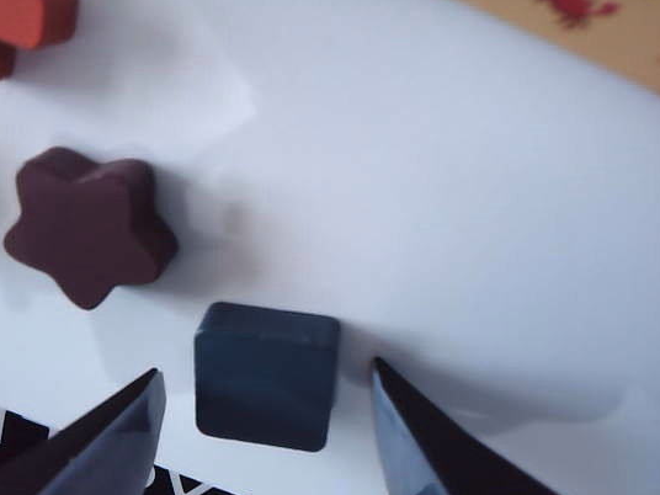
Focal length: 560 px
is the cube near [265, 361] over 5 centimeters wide Nope
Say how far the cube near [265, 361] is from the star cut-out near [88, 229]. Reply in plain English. It's about 4.4 centimeters.
